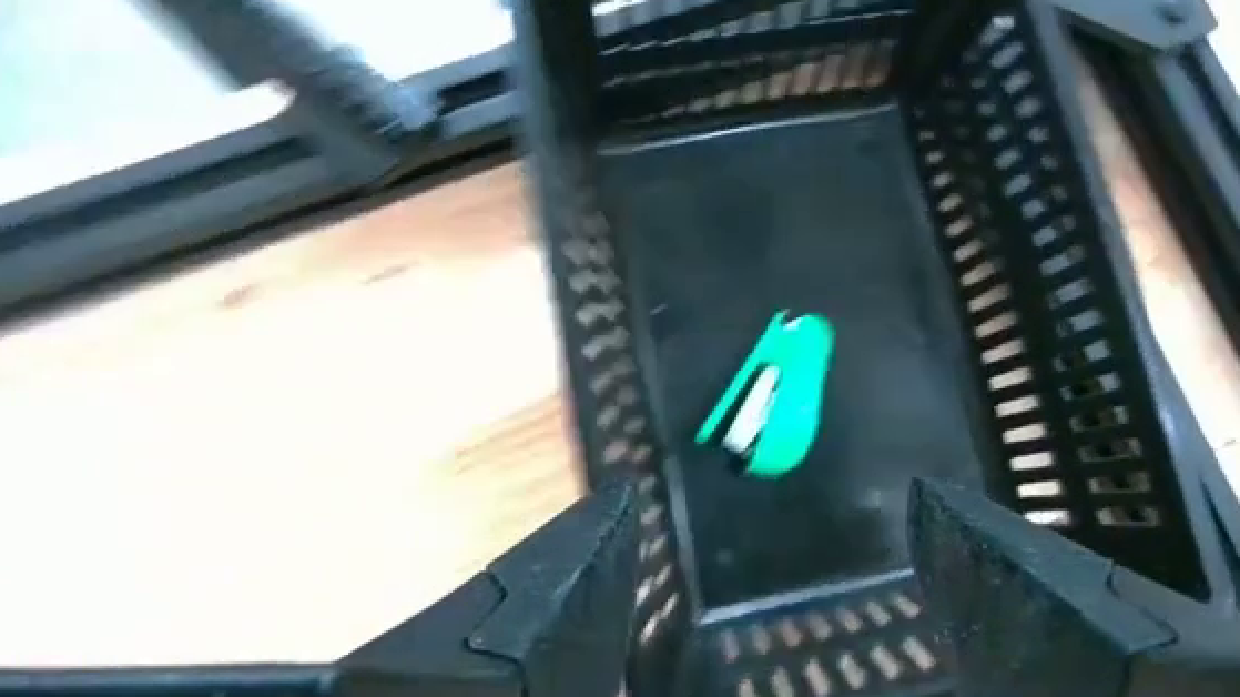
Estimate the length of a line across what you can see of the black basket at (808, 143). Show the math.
True size ≈ 11.2 cm
Opposite edges: (570, 379), (1130, 273)
Size in the image = √((1130 - 570)² + (379 - 273)²) = 570 px
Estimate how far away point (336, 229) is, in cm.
17.7
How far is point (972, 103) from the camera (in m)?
0.175
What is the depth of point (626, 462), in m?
0.147
